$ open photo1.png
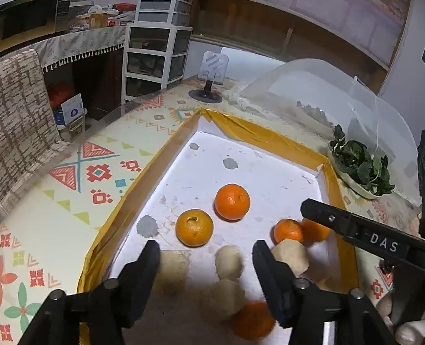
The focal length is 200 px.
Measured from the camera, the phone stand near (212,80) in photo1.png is 0.409 m away.
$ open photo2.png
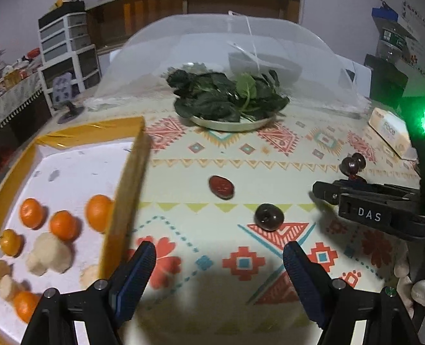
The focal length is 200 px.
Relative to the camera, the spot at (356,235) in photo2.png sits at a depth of 0.170 m.
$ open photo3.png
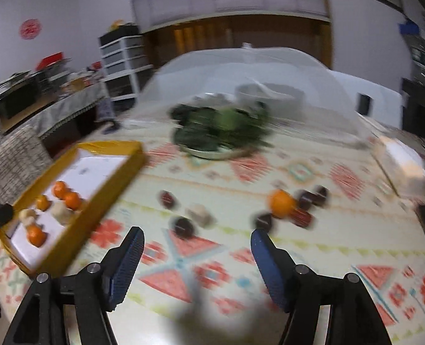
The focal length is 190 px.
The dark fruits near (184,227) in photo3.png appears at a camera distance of 0.214 m.
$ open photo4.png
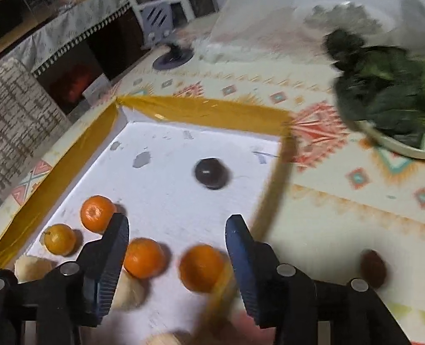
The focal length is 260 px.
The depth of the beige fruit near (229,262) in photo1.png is 0.153 m.
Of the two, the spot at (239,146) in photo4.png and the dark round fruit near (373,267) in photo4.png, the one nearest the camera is the dark round fruit near (373,267) in photo4.png.
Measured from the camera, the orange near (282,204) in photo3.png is 0.217 m away.
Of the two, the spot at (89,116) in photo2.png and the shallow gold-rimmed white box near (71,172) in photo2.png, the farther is the spot at (89,116) in photo2.png.
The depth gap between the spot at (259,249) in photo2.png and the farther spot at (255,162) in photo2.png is 0.087 m.
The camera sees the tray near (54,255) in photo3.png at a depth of 0.160 m.
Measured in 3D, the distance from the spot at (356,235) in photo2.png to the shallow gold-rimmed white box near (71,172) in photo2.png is 0.383 m.
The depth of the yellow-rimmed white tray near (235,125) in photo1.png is 0.307 m.
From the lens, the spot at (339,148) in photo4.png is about 0.234 m away.
